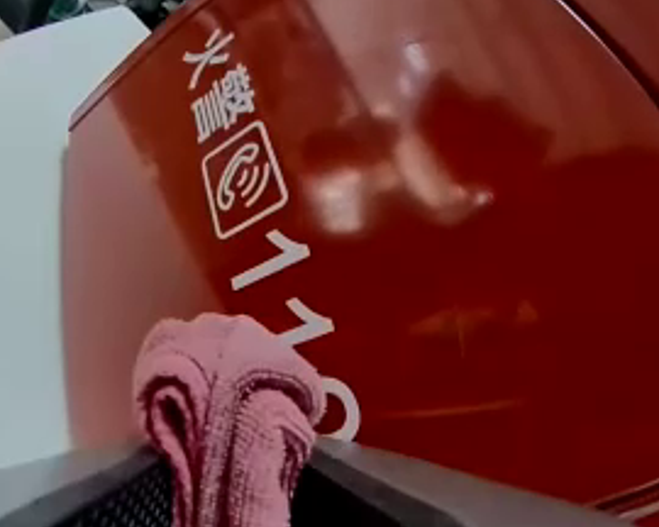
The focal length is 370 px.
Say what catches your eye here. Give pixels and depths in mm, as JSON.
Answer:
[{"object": "bunched pink cloth", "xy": [228, 452], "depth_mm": 78}, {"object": "red box", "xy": [513, 145], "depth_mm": 109}]

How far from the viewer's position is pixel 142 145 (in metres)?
0.19

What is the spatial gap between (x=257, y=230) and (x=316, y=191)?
0.091ft

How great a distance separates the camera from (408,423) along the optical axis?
0.11 m

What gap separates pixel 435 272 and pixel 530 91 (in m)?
0.07

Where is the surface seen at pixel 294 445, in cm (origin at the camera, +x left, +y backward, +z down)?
(0.7, -8.4, 4.4)

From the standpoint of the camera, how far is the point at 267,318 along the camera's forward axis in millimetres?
131

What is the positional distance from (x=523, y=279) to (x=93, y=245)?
213mm

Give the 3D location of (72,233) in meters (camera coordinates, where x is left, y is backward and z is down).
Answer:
(0.171, -0.206, -0.020)

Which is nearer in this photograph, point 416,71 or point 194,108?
point 416,71

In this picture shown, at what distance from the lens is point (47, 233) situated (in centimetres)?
21.3

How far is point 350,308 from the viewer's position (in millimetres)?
120

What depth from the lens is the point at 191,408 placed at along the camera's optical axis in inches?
3.20

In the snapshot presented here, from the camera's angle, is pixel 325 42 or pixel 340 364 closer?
pixel 340 364

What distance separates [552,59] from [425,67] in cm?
4.3

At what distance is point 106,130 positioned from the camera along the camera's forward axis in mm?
212

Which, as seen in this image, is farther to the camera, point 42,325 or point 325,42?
point 42,325

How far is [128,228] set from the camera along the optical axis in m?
0.18
